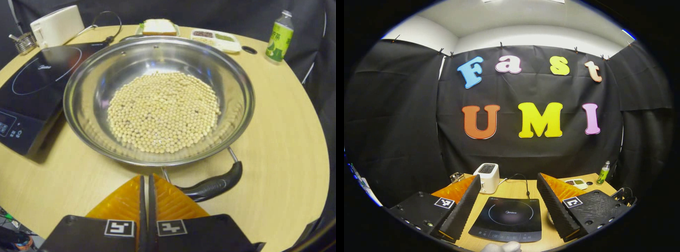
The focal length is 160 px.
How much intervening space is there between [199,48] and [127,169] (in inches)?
11.14

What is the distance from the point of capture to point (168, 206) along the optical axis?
0.097m

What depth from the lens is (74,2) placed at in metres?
0.461

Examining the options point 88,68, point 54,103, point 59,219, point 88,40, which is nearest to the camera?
point 59,219

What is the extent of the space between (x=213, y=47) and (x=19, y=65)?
67.6 centimetres

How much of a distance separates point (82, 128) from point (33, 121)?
0.102 meters

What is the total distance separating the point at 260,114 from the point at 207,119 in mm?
127

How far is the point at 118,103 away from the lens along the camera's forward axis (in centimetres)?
26.7

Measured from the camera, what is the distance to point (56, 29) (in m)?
0.371

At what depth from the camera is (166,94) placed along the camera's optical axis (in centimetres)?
28.0

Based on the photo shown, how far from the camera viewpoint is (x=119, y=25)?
550mm

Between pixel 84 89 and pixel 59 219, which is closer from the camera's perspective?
pixel 59 219

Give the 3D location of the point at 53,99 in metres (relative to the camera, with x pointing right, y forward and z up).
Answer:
(-0.192, 0.216, 0.049)

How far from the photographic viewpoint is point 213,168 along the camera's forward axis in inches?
8.68

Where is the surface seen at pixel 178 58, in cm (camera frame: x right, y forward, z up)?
(2.6, 30.5, 15.7)

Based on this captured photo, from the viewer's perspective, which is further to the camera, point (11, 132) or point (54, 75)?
point (54, 75)

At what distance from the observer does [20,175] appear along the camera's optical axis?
6.99 inches

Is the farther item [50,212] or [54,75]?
[54,75]

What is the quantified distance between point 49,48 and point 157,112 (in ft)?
1.392

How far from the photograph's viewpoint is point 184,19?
0.586m

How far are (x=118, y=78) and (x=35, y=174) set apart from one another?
0.840ft

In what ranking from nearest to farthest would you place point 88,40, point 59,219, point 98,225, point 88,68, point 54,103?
point 98,225 → point 59,219 → point 54,103 → point 88,68 → point 88,40

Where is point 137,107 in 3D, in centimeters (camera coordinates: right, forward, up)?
(-5.2, 26.4, 3.6)
